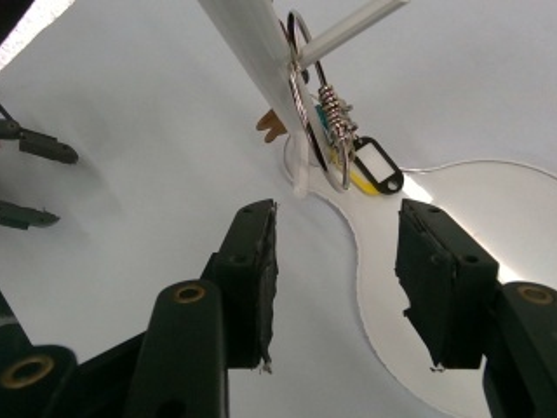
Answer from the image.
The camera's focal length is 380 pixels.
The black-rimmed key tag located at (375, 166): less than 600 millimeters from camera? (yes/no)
yes
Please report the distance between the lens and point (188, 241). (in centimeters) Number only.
30.9
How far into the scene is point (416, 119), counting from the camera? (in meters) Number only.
0.272
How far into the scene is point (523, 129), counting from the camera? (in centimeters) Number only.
25.1
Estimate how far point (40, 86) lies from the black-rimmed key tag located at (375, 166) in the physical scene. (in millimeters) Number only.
323
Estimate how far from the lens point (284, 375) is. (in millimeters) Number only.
274
